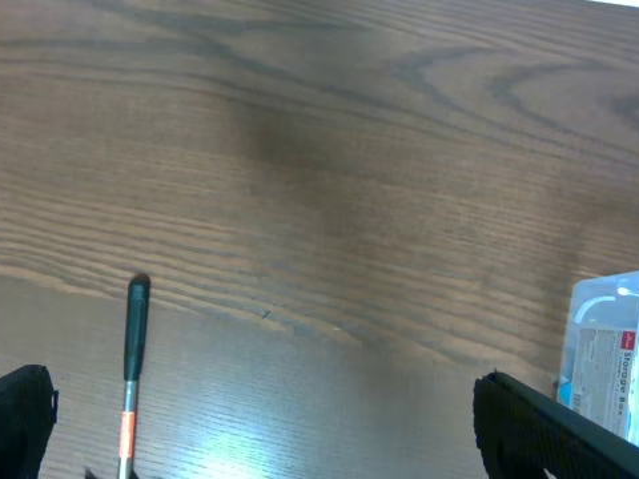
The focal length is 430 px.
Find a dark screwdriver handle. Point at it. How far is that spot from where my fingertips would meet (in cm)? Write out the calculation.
Where the fingertips would meet: pixel (261, 392), depth: about 9.5 cm
Dark screwdriver handle: pixel (139, 285), depth: about 36.7 cm
Forward = object depth - fingertip depth = 36.7 - 9.5 = 27.2 cm
Right of the fingertips: about -10.6 cm
Down from the fingertips: about 0.5 cm
Straight-line distance = sqrt(forward^2 + right^2 + down^2) = sqrt(27.2^2 + (-10.6)^2 + 0.5^2) = 29.2 cm
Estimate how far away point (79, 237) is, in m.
0.383
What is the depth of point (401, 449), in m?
0.352
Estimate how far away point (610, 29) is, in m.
0.406
